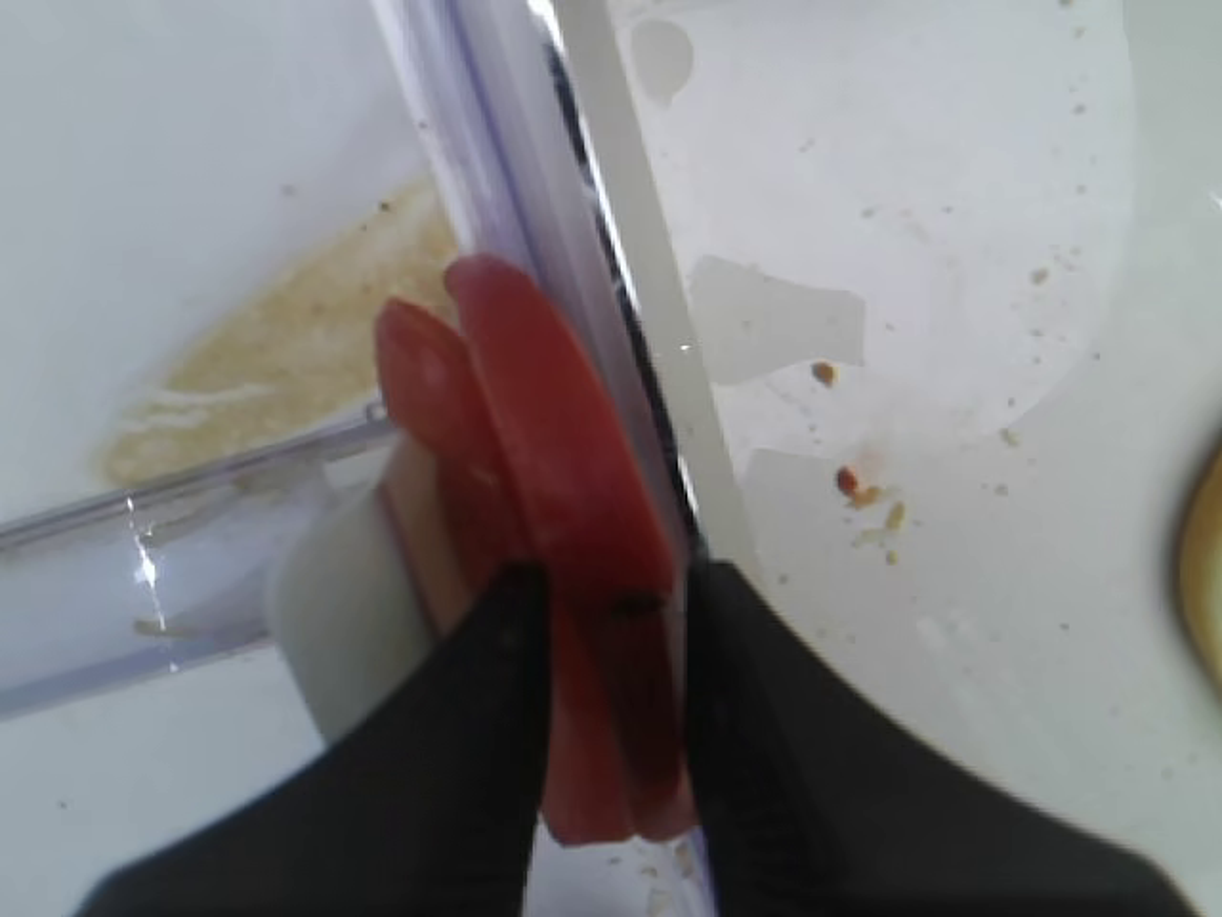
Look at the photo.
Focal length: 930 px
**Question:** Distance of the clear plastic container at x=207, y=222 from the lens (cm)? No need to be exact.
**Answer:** 15 cm

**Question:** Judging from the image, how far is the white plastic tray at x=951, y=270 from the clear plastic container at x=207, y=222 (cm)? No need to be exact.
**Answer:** 12 cm

